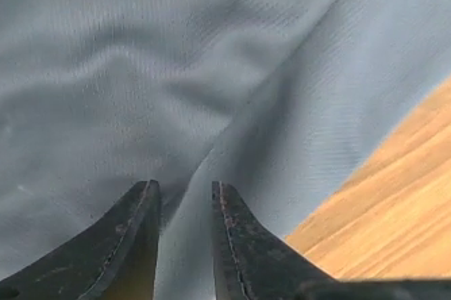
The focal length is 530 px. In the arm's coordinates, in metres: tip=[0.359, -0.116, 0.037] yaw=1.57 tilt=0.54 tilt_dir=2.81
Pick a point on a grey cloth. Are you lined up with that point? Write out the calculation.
Grey cloth: at (81, 60)
Spot straight below the gripper: (172, 157)
Gap right in the image ≈ -0.026 m
Gap up in the image ≈ 0.034 m
Image right, in the arm's axes = (cos(yaw), sin(yaw)) = (cos(1.57), sin(1.57)) = (0.001, 1.000)
Image up, in the arm's axes = (-sin(yaw), cos(yaw)) = (-1.000, 0.001)
Move = gap right × image right + gap up × image up = -0.026 × (0.001, 1.000) + 0.034 × (-1.000, 0.001) = (-0.034, -0.026) m
Goal = tip + move = (0.359, -0.116) + (-0.034, -0.026) = (0.325, -0.142) m
Length of the move = √((-0.034)² + (-0.026)²) = 0.043 m
Lined up (within 0.02 m)? 0.043 ≥ 0.02, so no
